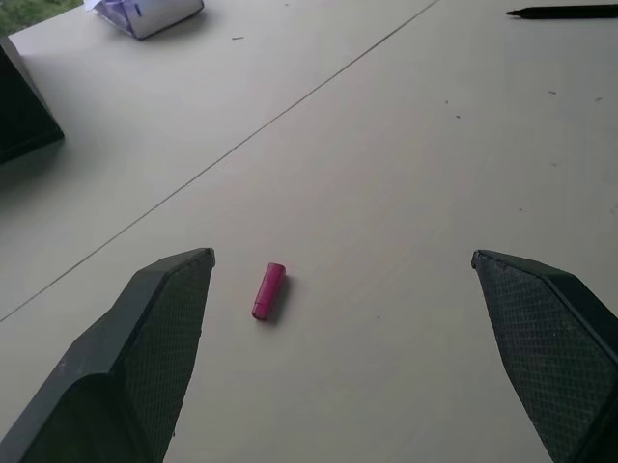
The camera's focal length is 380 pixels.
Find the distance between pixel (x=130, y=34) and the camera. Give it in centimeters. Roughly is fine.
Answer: In camera coordinates, pixel (x=130, y=34) has a depth of 39 cm.
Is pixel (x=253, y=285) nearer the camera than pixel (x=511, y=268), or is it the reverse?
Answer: Of the two, pixel (x=253, y=285) and pixel (x=511, y=268), the one nearest the camera is pixel (x=511, y=268).
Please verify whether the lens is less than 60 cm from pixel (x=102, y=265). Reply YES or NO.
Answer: YES.
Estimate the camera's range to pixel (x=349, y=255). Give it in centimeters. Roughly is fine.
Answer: From the viewpoint of this photo, pixel (x=349, y=255) is 22 cm away.
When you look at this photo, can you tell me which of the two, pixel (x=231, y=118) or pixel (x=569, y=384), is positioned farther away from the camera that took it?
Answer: Of pixel (x=231, y=118) and pixel (x=569, y=384), the one with the larger depth is pixel (x=231, y=118).
